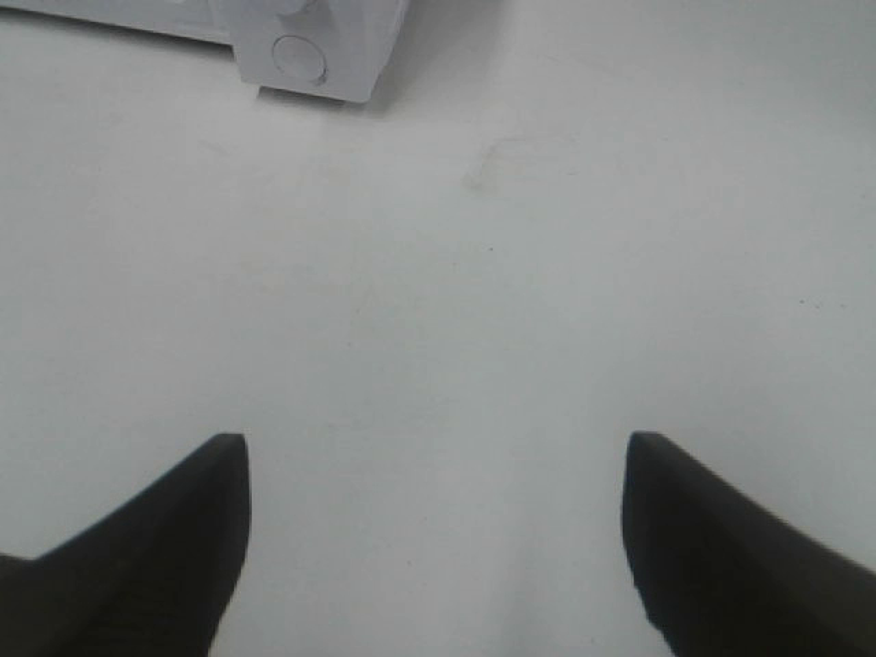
Question: check: width of the round button at column 299, row 58 < 20 mm?
Answer: No.

